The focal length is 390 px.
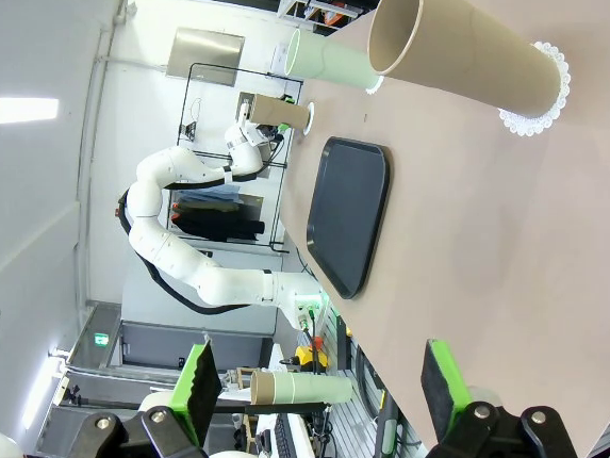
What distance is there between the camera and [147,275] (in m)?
4.435

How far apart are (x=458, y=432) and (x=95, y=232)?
4.865 metres

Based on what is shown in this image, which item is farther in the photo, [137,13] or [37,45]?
[137,13]

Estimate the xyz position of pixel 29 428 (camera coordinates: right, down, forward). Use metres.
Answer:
(-2.590, 1.824, 2.565)

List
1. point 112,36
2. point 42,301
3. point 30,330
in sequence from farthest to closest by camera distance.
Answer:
point 112,36, point 42,301, point 30,330

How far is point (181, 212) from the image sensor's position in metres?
4.236

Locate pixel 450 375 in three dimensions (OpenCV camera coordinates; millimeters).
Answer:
(46, 46, 109)

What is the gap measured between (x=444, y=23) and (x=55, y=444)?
157.05 inches

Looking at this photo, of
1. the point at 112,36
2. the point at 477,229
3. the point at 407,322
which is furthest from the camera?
the point at 112,36

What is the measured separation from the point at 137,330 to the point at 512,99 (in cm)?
506.8

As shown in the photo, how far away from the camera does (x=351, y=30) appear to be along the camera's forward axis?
813 mm

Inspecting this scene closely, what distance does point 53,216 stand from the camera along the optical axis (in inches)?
124.74

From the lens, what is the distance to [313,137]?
1.013m

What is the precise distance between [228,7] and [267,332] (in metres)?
4.083

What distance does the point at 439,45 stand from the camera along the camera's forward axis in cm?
23.0

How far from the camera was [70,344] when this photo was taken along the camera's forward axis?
388.6cm

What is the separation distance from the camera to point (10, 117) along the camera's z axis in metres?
2.038

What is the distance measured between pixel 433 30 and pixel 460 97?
8.81 inches

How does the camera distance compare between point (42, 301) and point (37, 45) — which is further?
point (42, 301)

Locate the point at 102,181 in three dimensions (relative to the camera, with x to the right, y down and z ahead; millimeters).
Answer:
(-2364, -571, 4058)

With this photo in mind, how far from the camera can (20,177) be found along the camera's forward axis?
238.3 centimetres

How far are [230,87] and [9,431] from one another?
13.466ft

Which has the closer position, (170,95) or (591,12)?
(591,12)
